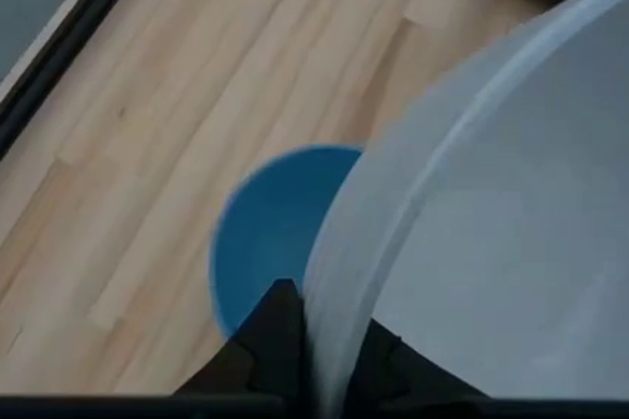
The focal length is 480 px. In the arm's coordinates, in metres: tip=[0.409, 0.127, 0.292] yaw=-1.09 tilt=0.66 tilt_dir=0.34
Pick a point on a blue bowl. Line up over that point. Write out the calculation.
Blue bowl: pixel (278, 205)
Spot straight below the gripper: (308, 309)
Error right in the image: about 0.016 m (as if seen from straight overhead; perspective puts the point's pixel left of the landing spot)
Error up in the image: about 0.087 m
Image right, in the arm's axes = (cos(yaw), sin(yaw)) = (cos(-1.09), sin(-1.09)) = (0.462, -0.887)
Image up, in the arm's axes = (-sin(yaw), cos(yaw)) = (0.887, 0.462)
Move = error right * image right + error up * image up = 0.016 * (0.462, -0.887) + 0.087 * (0.887, 0.462) = (0.085, 0.026) m
Target = tip + move = (0.409, 0.127) + (0.085, 0.026) = (0.494, 0.153) m
Distance to move = sqrt(0.085^2 + 0.026^2) = 0.089 m
Lined up to begin with (within 0.02 m)? 0.089 >= 0.02, so no
